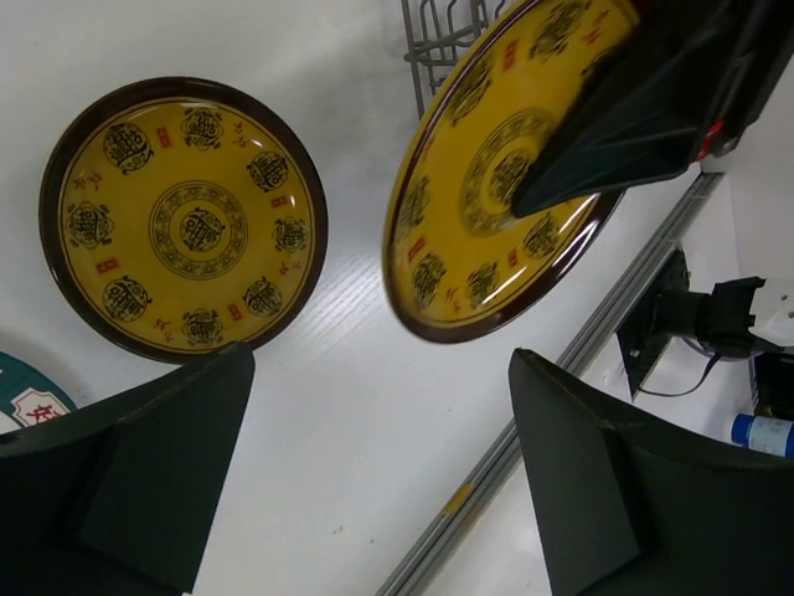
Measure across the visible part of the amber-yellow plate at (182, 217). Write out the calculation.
True span ~ 14.6 cm
Opposite edges: (44, 245), (321, 188)
Span in the image = sqrt((321 - 44)**2 + (245 - 188)**2) = 283 px
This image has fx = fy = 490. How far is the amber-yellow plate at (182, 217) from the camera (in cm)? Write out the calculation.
Depth = focal length * true span / span in the image = 490 * 14.6 / 283 = 25.3 cm
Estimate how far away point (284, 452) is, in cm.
33.9
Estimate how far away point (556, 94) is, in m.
0.181
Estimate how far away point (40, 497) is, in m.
0.064
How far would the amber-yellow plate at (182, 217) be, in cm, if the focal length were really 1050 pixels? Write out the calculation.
Depth = focal length * true span / span in the image = 1050 * 14.6 / 283 = 54.2 cm
